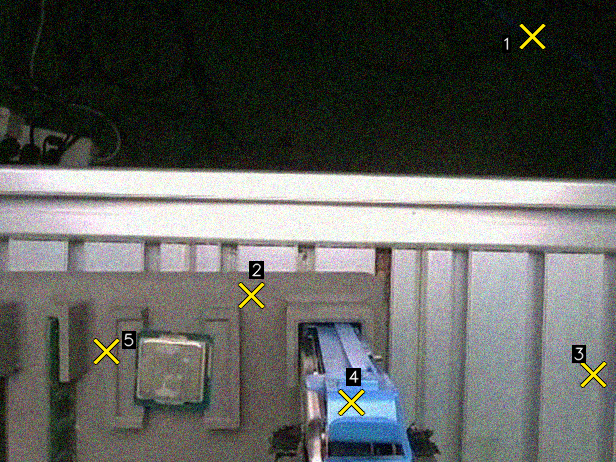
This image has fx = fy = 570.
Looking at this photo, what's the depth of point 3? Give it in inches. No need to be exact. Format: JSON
{"estimate_in": 11}

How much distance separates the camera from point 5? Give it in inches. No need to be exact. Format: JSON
{"estimate_in": 11}

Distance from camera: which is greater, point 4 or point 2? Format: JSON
{"estimate": "point 2"}

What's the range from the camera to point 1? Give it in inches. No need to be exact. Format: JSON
{"estimate_in": 44}

